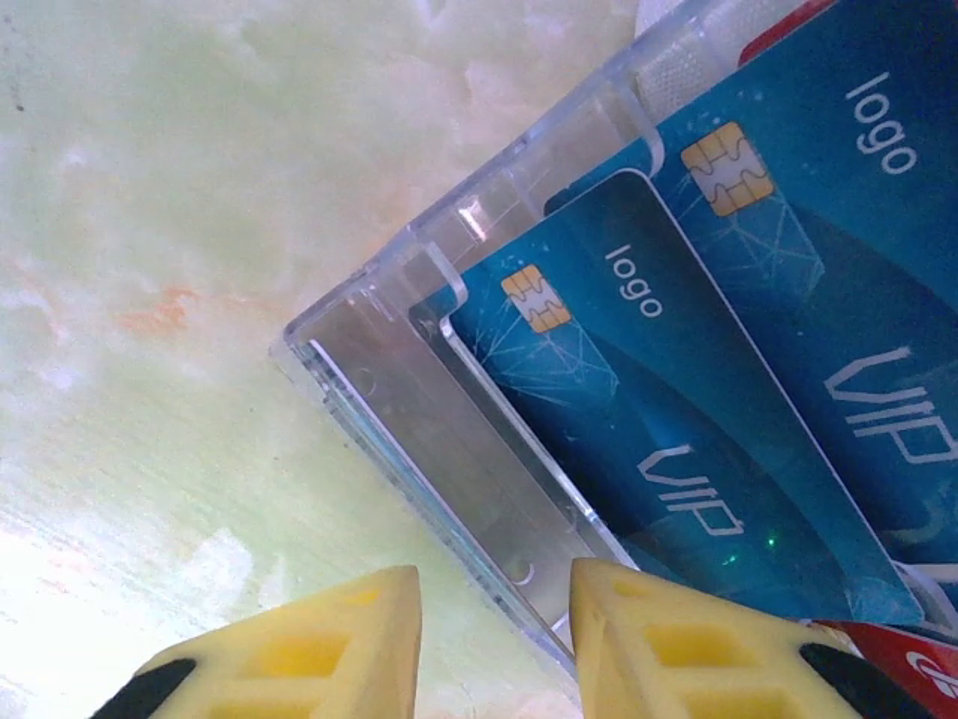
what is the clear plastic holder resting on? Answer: it's resting on a pale green and cream marbled surface.
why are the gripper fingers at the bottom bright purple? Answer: they're not purple, the gripper fingers are yellow.
Is the credit cards @ <674, 435> inside 0.07 m of the manipulator's finger tips? Answer in JSON. Answer: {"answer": true}
Compute the lateral displacement of the red card @ <892, 659> from the center of the fingertips. Answer in meters. Answer in JSON. Use signs: + is right. Answer: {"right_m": 0.069}
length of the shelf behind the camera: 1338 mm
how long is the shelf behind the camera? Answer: 1338 mm
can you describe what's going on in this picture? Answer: a clear plastic holder with blue cards in it sits on a pale, marbled green and cream surface. bits of red show at the edges of the view, and some white fabric is near the top. two yellow gripper fingers poke in from the bottom.
